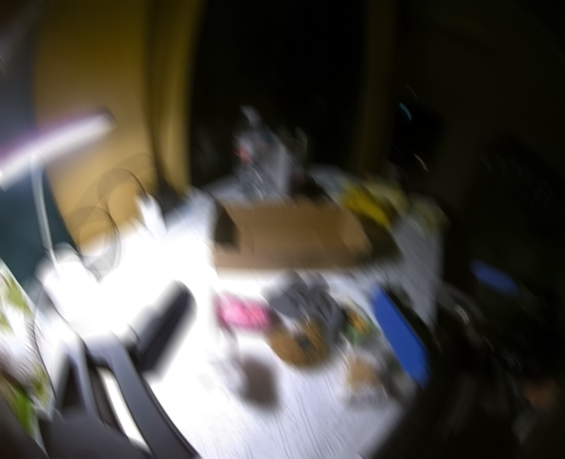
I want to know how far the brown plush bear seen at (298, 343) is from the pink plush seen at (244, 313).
About 78 mm apart.
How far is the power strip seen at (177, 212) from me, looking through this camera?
Looks like 425 mm.
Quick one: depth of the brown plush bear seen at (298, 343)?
The camera is 236 mm from the brown plush bear seen at (298, 343).
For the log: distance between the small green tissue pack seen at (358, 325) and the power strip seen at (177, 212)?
403 mm
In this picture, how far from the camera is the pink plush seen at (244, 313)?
Close to 260 mm.
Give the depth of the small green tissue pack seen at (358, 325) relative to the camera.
Around 265 mm.
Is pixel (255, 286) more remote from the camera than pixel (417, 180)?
no
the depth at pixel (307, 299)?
About 310 mm.
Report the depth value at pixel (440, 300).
The depth is 129 mm.
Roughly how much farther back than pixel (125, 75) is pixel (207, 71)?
Around 219 mm deeper.
